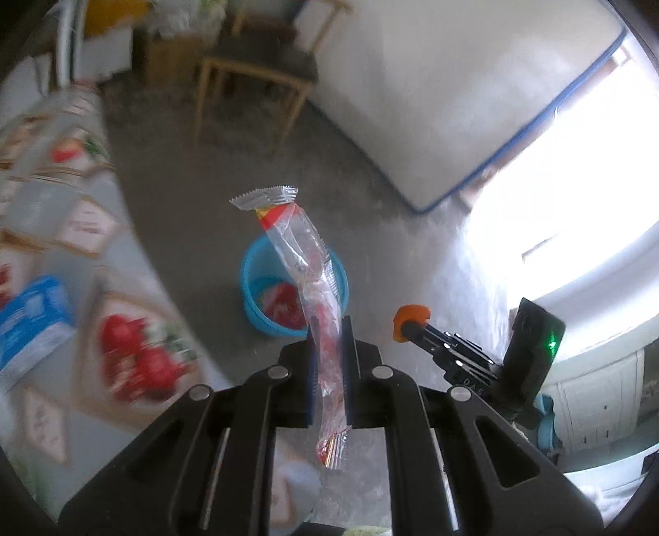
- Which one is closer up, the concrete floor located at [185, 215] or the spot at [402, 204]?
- the concrete floor located at [185, 215]
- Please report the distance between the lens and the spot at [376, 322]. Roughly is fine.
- 875 millimetres
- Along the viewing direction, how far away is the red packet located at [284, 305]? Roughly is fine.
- 694 millimetres
